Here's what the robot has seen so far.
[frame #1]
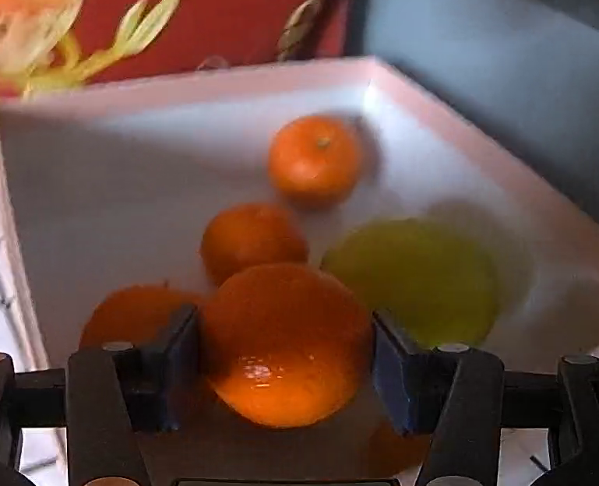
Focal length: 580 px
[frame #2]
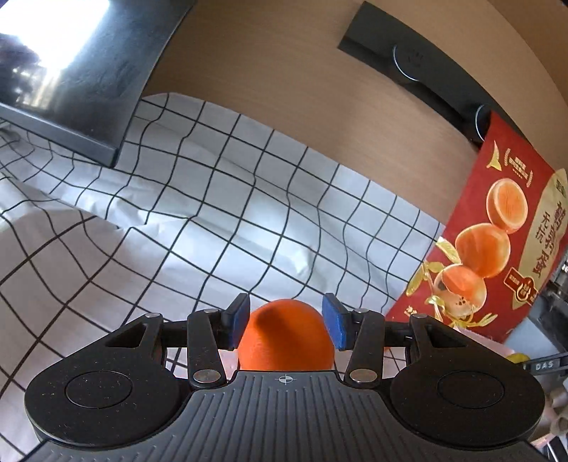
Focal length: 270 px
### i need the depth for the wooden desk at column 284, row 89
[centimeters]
29.7 centimeters

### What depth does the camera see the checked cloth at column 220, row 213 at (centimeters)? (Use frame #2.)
28.4 centimeters

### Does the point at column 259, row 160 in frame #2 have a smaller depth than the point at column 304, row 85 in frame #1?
Nope

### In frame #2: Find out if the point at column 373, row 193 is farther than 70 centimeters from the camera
Nope

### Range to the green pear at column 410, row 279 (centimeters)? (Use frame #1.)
19.4 centimeters

